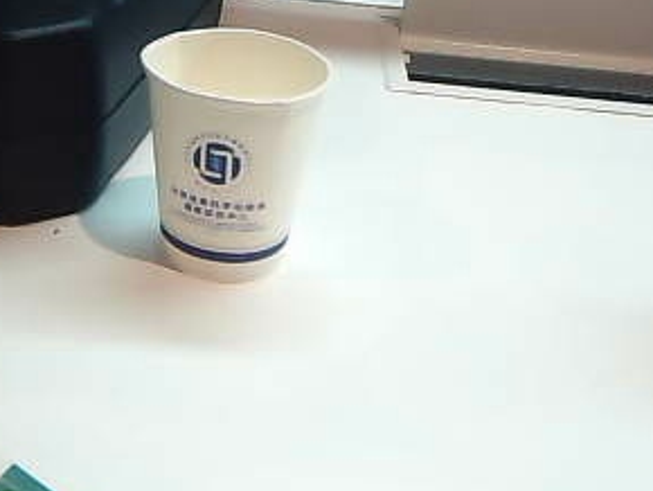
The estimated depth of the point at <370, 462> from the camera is 0.337 meters.
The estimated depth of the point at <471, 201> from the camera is 0.500 meters.
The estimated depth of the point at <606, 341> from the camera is 0.413 meters.
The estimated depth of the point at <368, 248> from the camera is 0.451 meters.
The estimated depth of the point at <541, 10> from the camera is 0.687 meters.
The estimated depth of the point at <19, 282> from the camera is 0.398 meters.
